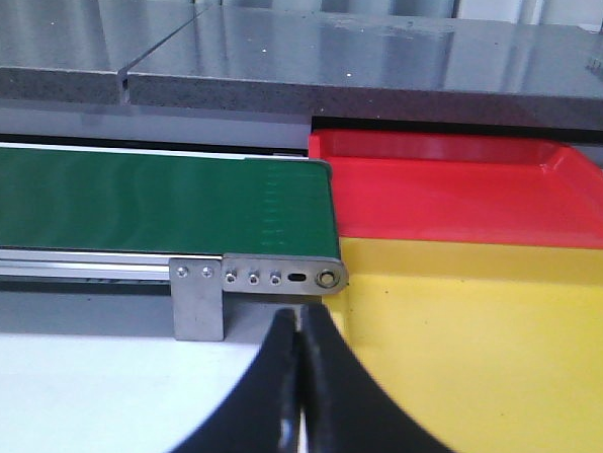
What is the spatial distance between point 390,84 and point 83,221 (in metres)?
0.393

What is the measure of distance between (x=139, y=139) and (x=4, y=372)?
0.370m

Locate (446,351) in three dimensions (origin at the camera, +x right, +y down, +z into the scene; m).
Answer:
(0.101, 0.086, 0.352)

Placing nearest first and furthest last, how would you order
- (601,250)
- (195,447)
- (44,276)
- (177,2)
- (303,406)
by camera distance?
1. (195,447)
2. (303,406)
3. (44,276)
4. (601,250)
5. (177,2)

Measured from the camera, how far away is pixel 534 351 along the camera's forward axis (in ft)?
1.168

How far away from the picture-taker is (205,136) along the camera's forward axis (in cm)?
62.3

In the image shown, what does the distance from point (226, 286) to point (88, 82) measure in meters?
0.378

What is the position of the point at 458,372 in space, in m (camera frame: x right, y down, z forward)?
(0.104, 0.096, 0.336)

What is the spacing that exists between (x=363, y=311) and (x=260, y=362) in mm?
299

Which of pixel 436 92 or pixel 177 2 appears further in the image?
pixel 177 2

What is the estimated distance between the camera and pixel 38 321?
0.356m

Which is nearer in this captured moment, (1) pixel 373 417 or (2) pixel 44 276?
(1) pixel 373 417

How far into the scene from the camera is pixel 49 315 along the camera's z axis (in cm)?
36.1

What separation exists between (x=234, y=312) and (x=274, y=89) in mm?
302

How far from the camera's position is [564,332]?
37.4 centimetres

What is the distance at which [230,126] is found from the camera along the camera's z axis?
2.010 feet

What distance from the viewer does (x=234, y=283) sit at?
32.1 centimetres

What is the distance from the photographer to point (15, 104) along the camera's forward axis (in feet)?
1.958

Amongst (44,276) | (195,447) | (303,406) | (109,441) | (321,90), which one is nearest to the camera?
(195,447)

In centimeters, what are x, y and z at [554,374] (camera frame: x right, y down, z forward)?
(16.8, 9.8, 33.9)

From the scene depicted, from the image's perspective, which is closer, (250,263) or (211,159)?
(250,263)

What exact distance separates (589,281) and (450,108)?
0.256 m

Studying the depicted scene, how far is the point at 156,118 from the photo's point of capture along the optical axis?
60.5cm
